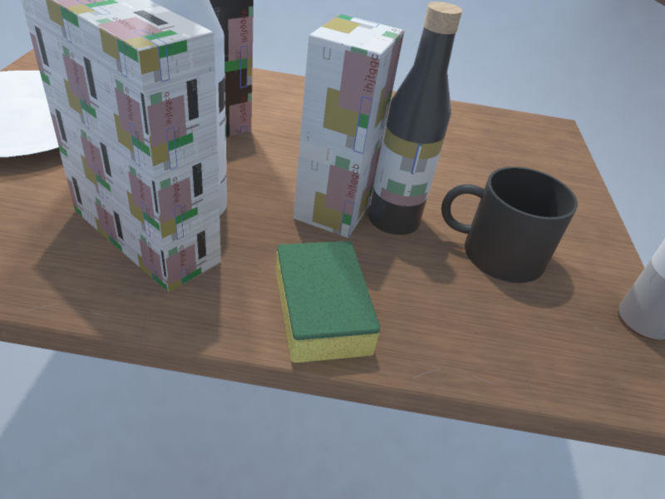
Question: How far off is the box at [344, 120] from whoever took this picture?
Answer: ~49.3 cm.

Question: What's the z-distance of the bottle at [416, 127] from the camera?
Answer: ~50.4 cm.

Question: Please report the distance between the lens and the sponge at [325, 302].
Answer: ~45.3 cm.

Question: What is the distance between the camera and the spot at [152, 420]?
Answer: ~112.4 cm.

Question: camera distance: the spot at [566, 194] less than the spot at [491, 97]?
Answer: Yes.

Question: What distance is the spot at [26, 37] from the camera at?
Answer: ~245.7 cm.

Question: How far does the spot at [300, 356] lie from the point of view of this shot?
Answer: ~44.0 cm.

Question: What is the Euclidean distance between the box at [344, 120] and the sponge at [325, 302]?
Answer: ~16.9 cm.

